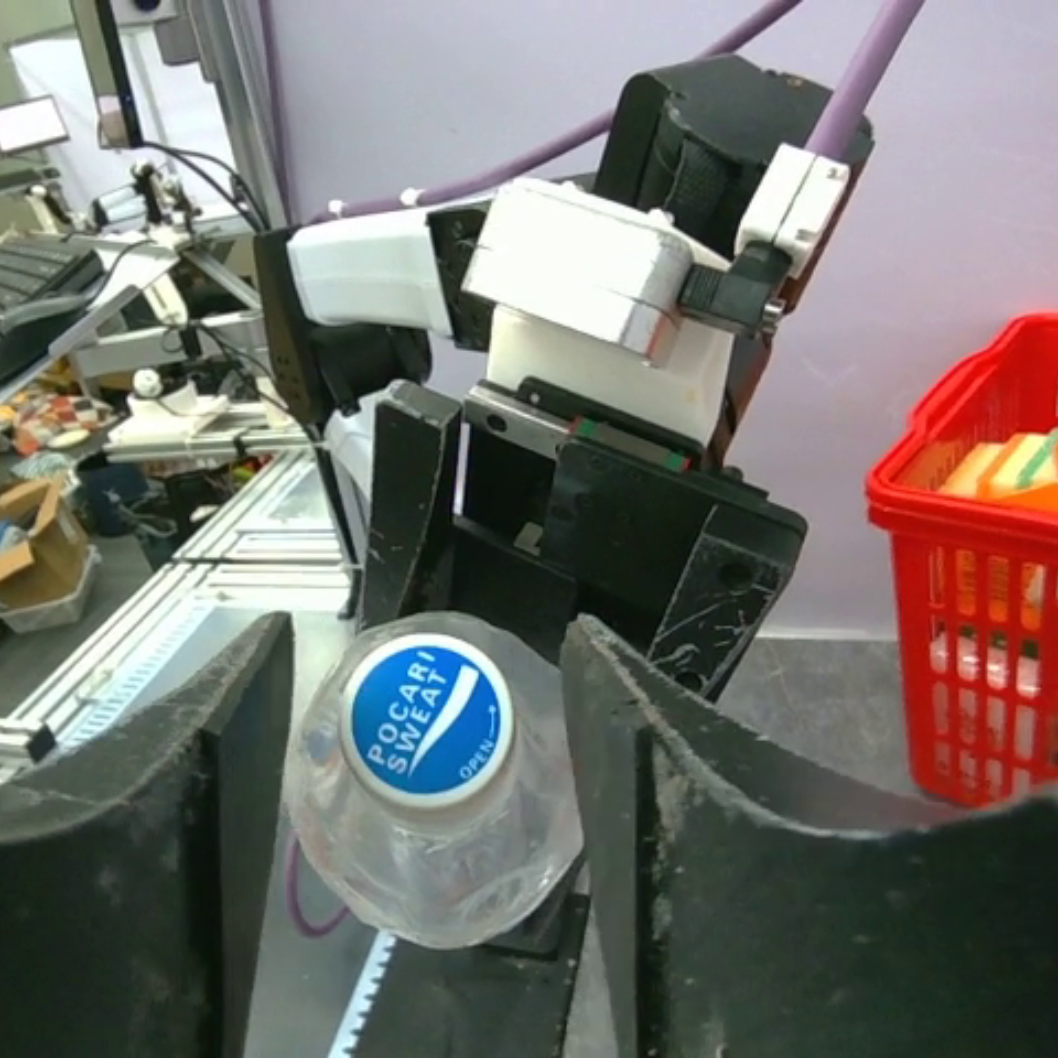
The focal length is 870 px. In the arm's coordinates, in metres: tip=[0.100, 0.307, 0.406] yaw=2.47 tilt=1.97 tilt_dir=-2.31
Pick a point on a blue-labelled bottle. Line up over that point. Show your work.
Blue-labelled bottle: at (430, 783)
Going straight down, the gripper lands at: (428, 640)
Error right in the image ≈ -0.004 m
Error up in the image ≈ -0.015 m
Image right, in the arm's axes = (cos(yaw), sin(yaw)) = (cos(2.47), sin(2.47)) = (-0.783, 0.622)
Image up, in the arm's axes = (-sin(yaw), cos(yaw)) = (-0.622, -0.783)
Move = error right * image right + error up * image up = -0.004 * (-0.783, 0.622) + (-0.015) * (-0.622, -0.783) = (0.012, 0.009) m
New position = tip + move = (0.100, 0.307) + (0.012, 0.009) = (0.112, 0.316) m
Length of the move = sqrt(0.012^2 + 0.009^2) = 0.015 m
Lined up before moving (within 0.02 m)? 0.015 < 0.02, so yes
